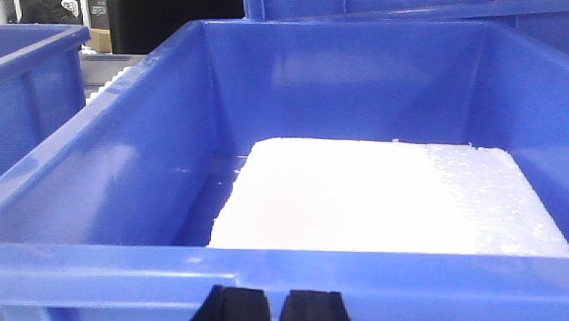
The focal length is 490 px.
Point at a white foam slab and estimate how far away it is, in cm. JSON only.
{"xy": [382, 202], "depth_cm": 37.9}
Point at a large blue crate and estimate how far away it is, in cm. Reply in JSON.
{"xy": [282, 285], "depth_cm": 14.5}
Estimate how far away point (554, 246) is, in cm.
32.4
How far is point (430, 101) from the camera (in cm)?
57.0
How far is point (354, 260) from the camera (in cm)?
15.6
